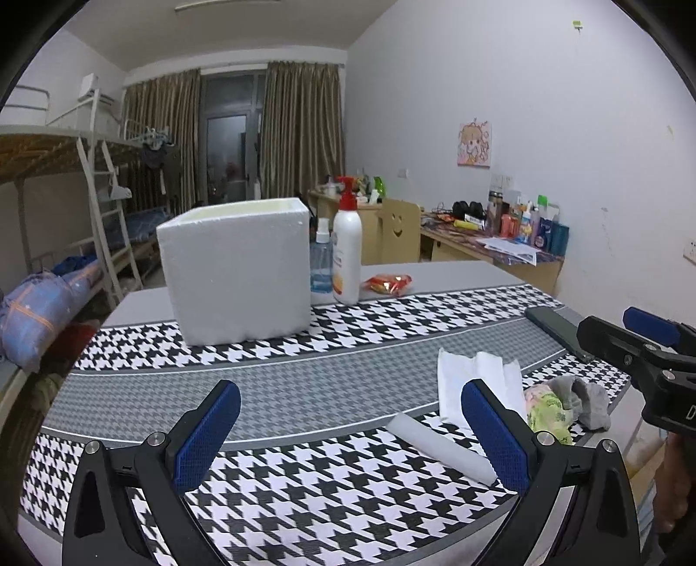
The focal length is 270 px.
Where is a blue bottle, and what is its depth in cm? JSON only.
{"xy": [320, 252], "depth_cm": 44.4}
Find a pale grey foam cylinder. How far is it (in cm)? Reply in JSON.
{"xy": [440, 449], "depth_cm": 18.7}
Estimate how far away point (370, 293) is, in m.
0.470
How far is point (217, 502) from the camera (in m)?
0.138
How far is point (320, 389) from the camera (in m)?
0.262
